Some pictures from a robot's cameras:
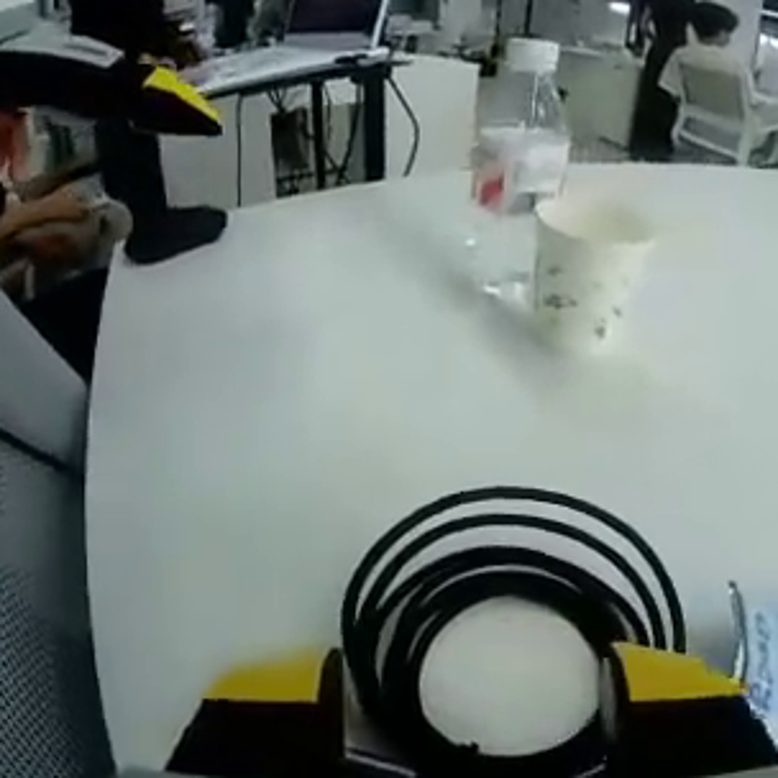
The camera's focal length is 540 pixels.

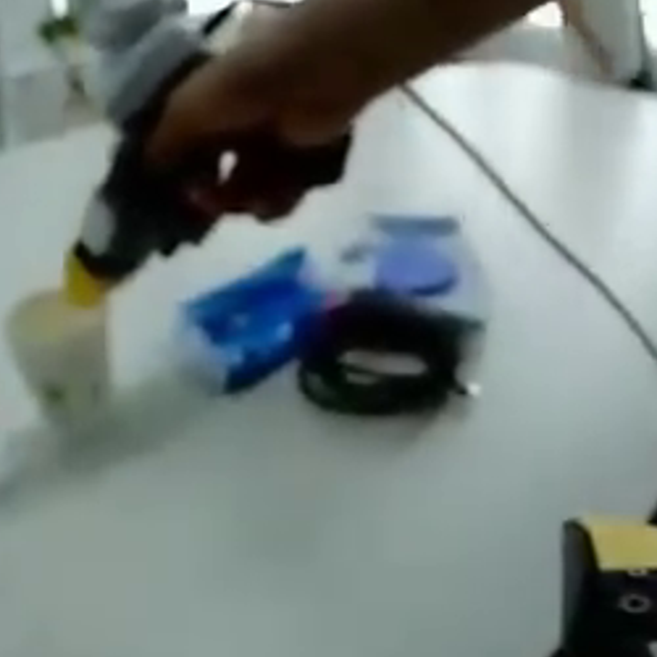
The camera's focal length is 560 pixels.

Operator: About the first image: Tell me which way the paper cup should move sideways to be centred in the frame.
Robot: left
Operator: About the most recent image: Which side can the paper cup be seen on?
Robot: left
